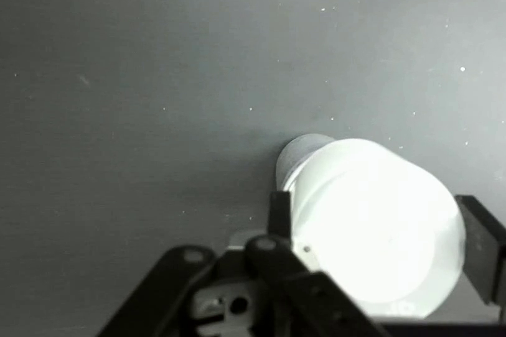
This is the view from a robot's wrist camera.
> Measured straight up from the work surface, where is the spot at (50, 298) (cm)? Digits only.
0.0
